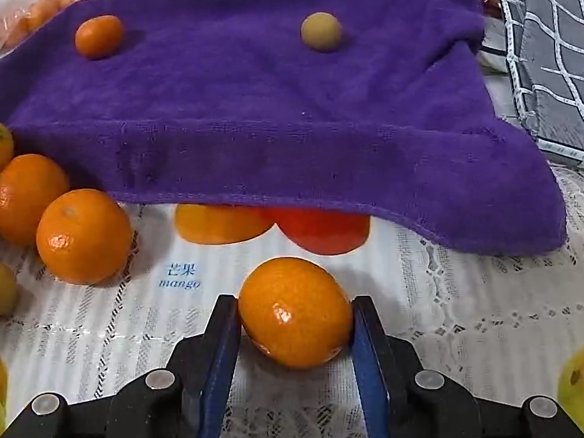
How wide should I open the fingers to get around the orange at pixel (295, 312) (millimeters)? Answer in a sentence.
To grasp the orange at pixel (295, 312), the gripper must open about 29 millimeters.
Pick the nearer of the orange at pixel (295, 312) and the purple towel. Answer in a sentence.
Of the orange at pixel (295, 312) and the purple towel, the one in front from the camera's view is the orange.
